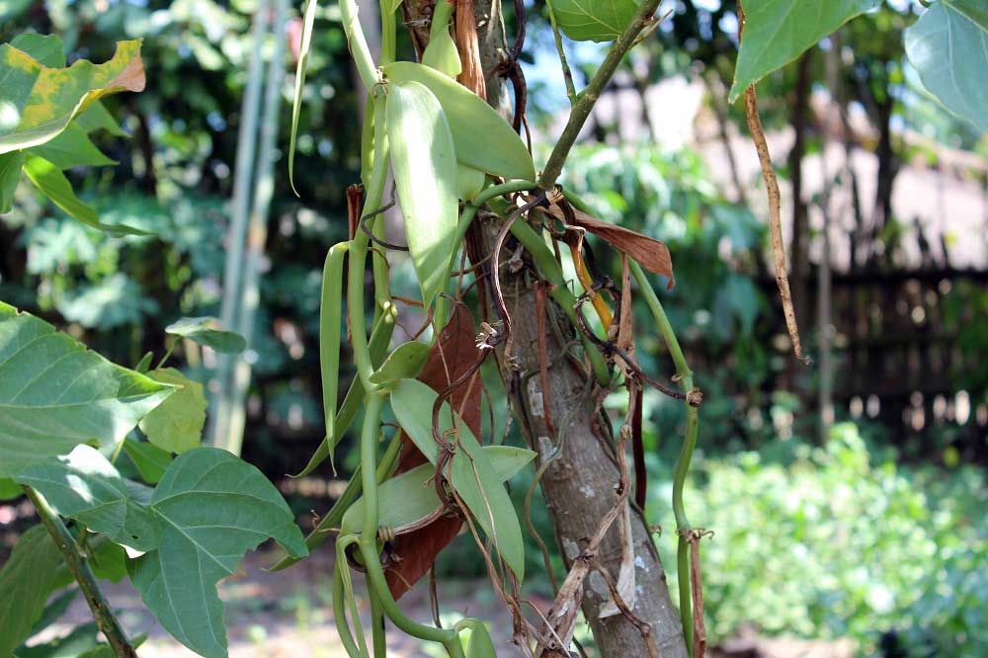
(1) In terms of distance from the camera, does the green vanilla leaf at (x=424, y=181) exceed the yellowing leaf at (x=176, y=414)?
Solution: no
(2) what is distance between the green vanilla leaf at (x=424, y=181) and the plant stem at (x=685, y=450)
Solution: 280 millimeters
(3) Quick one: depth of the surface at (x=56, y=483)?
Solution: 867 millimeters
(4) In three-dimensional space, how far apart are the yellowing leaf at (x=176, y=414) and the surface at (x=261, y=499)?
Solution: 194 millimeters
